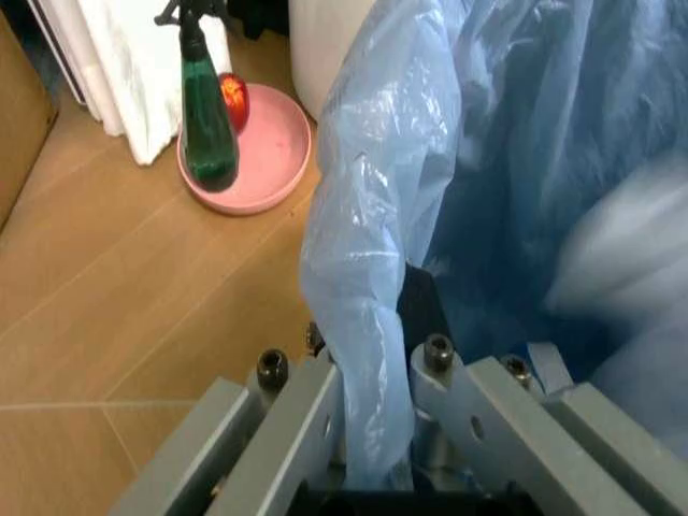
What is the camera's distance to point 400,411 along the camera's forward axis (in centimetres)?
8.9

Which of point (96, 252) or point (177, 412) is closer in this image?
point (177, 412)

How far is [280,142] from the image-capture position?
591 millimetres

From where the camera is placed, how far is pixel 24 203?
0.499 m

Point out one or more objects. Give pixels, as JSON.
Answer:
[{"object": "blue bag", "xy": [366, 324]}]

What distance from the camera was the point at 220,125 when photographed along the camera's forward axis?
48.9 cm

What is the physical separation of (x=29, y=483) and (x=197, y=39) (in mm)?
409

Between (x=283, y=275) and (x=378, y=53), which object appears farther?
(x=283, y=275)

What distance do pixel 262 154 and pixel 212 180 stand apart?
0.095m

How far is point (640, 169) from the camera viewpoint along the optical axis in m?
0.173

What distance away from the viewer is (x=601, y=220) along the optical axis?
7.35 inches

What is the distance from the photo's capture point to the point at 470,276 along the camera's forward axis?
9.11 inches

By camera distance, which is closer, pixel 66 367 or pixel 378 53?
pixel 378 53

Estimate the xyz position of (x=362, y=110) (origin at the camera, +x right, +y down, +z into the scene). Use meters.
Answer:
(0.006, -0.032, 0.100)

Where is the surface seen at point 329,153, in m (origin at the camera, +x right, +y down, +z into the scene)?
(-0.003, -0.023, 0.100)

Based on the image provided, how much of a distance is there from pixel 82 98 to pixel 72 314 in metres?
0.283

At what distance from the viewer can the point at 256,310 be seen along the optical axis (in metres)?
0.470

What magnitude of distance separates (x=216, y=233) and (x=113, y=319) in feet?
0.509
